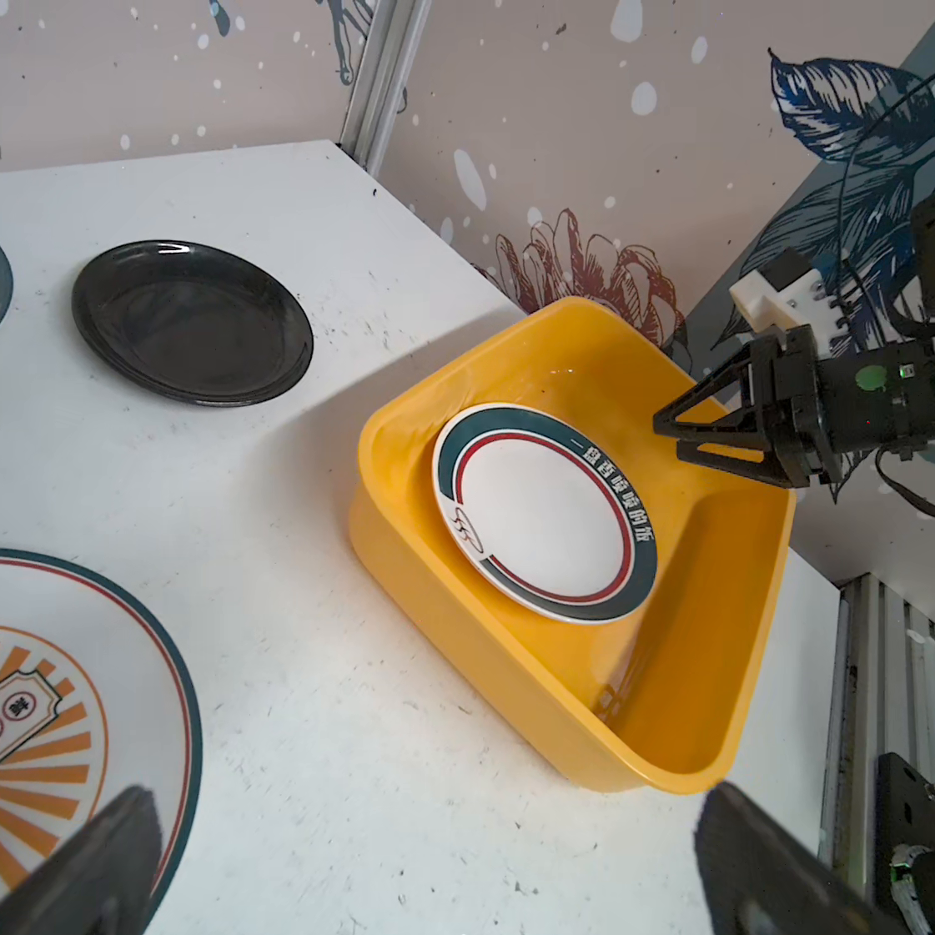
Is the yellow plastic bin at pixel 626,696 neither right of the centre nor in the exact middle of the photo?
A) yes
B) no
B) no
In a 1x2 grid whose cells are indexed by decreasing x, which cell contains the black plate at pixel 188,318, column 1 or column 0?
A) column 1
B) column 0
A) column 1
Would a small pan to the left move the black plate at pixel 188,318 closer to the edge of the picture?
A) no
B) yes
A) no
